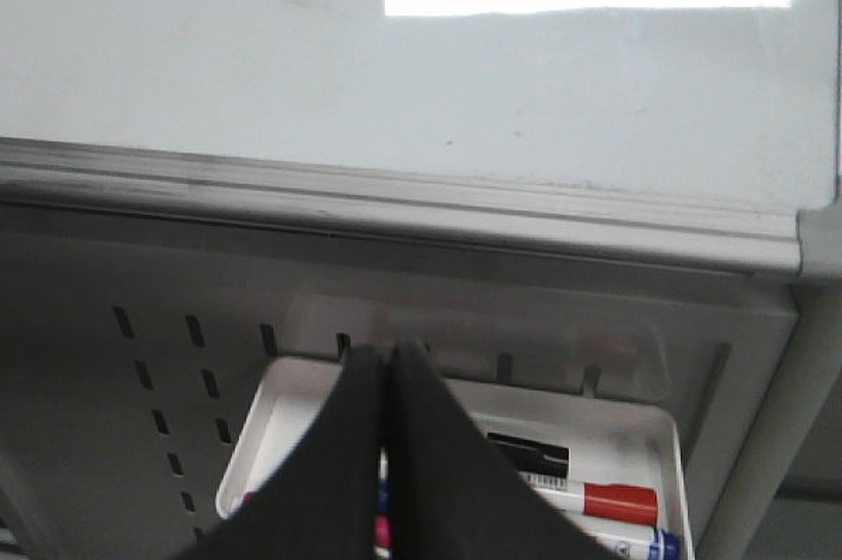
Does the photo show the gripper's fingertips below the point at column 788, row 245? Yes
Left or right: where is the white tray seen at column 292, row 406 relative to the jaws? Left
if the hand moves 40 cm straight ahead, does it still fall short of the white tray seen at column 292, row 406 No
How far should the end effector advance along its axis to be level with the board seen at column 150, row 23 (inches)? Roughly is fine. 7 in
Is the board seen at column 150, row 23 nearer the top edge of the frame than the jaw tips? Yes
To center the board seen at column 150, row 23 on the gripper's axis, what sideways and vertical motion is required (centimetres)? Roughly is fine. Left: 9 cm / up: 4 cm
